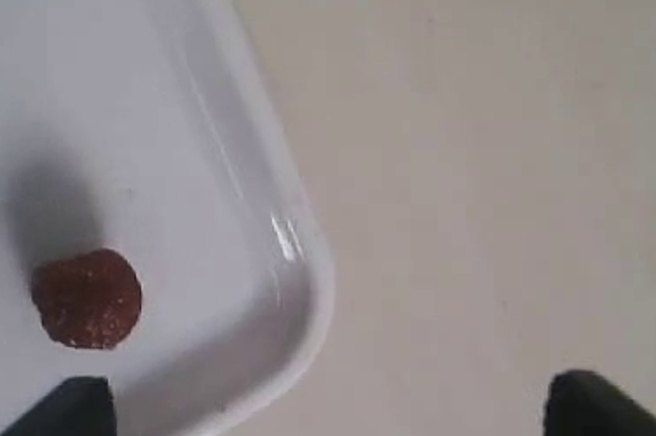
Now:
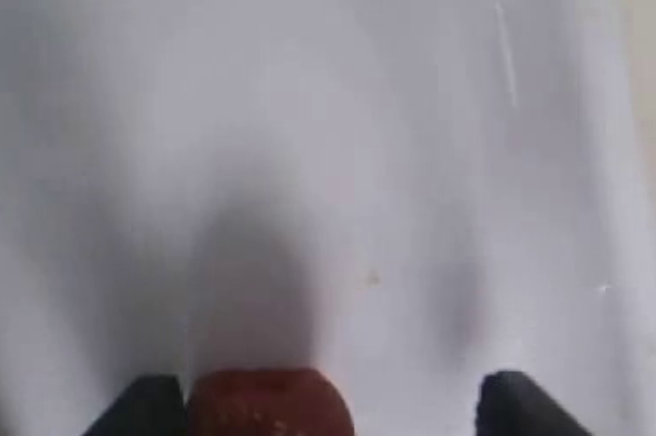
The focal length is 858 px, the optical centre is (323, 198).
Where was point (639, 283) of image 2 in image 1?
[284, 166]
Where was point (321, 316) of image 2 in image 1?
[102, 220]
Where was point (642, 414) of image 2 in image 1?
[302, 241]
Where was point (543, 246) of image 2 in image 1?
[225, 155]
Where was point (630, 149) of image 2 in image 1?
[262, 90]
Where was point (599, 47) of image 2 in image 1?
[231, 36]
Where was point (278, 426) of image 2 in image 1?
[90, 277]
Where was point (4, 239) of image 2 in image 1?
out of view
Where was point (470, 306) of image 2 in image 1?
[190, 197]
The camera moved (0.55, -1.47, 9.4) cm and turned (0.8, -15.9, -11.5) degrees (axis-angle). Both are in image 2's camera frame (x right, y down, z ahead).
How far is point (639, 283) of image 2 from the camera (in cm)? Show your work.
Match in image 1: (284, 166)
Lens distortion: small
Corrected for the turn = (284, 166) rotated by (-0.8, 15.9, 11.5) degrees = (530, 194)
Shift in x = 530 - 639 = -109 px
Pixels from centre = 530 - 323 = 207 px
Depth = (focal length * move right - pixels from centre * move ahead) / shift = (858 * 0.55 - 207 * 9.4) / (-109) = (471.9 - 1945.8) / (-109) = -1473.9 / (-109) = 13.5 cm
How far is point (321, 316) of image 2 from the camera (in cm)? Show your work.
Match in image 1: (102, 220)
Lens distortion: small
Corrected for the turn = (102, 220) rotated by (-0.8, 15.9, 11.5) degrees = (342, 211)
Shift in y = 211 - 316 = -105 px
Pixels from centre = 211 - 198 = 13 px
Depth = (focal length * move down - pixels from centre * move ahead) / shift = (858 * (-1.47) - 13 * 9.4) / (-105) = (-1261.26 - 122.2) / (-105) = -1383.46 / (-105) = 13.2 cm
